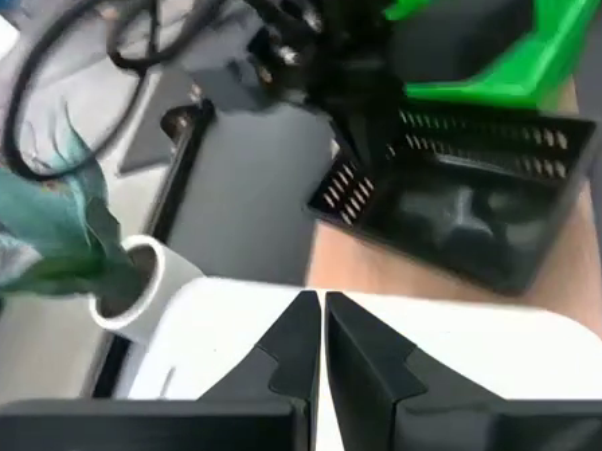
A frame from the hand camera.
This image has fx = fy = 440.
Measured in 3D, the distance from the spot at (207, 211) to the spot at (587, 349) is 445 mm.
Measured in 3D, the distance from the spot at (340, 171) to the spot at (391, 371) is 273 mm.
Measured in 3D, the distance from the spot at (315, 312) to the spot at (374, 219) is 272 mm.
Ranking the spot at (207, 211) and the spot at (315, 312) by depth, the farther comes out as the spot at (207, 211).
The spot at (391, 371) sits 66 mm from the camera.
The spot at (340, 171) lies at roughly 331 mm from the camera.
The range from the camera to the spot at (587, 349) is 133 mm.
The spot at (374, 219) sits 356 mm from the camera.
